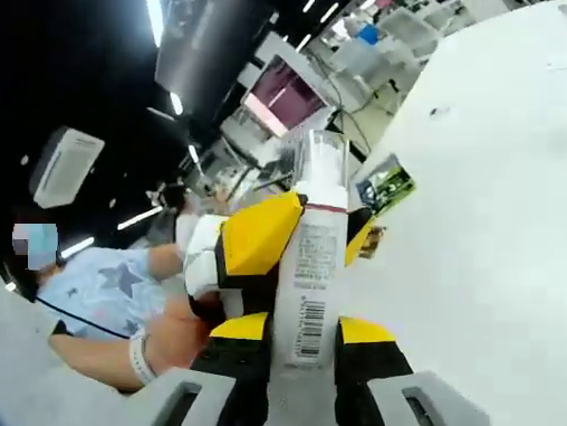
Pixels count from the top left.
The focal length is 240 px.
### the point at (357, 238) vs the table @ (491, 219), which is further away
A: the table @ (491, 219)
B: the point at (357, 238)
A: the table @ (491, 219)

### Tell me the distance between the camera and the point at (230, 335).
A: 0.13 m
B: 0.20 m
C: 0.05 m
D: 0.08 m
D: 0.08 m

### the point at (396, 337) vs the point at (385, 282), which is further away
A: the point at (396, 337)
B: the point at (385, 282)
B: the point at (385, 282)

### Relative to the camera, is the point at (376, 29) farther off than the point at (349, 9)?
A: No
B: Yes
A: No

